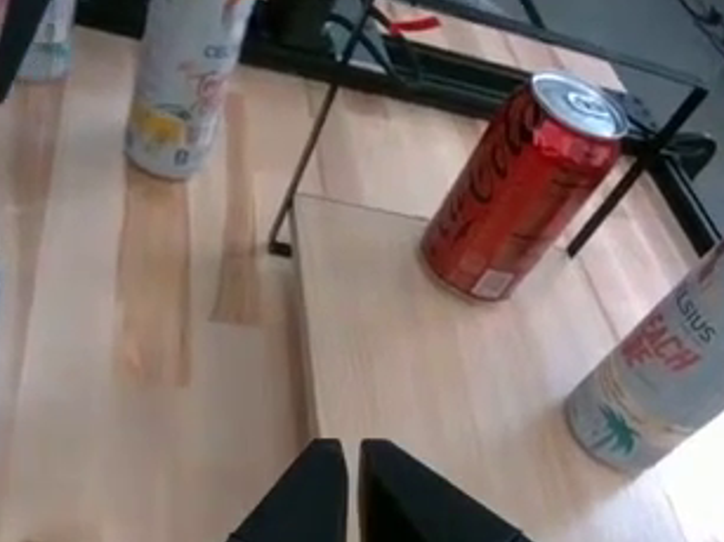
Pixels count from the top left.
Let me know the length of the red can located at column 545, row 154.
12.6cm
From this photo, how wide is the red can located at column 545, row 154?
6.0cm
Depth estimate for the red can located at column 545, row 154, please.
37.3cm
